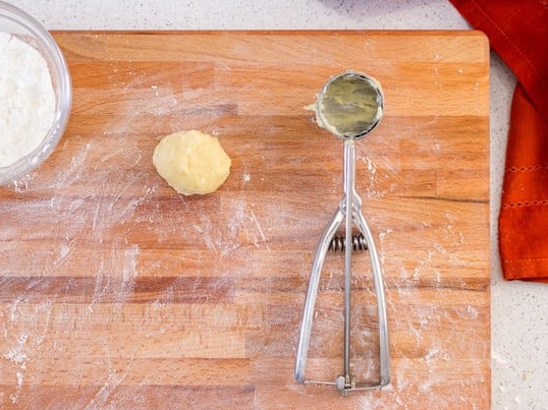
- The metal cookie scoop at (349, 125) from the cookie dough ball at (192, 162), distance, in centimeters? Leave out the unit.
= 10.6
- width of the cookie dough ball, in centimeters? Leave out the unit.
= 5.2
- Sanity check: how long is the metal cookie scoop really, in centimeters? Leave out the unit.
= 21.1
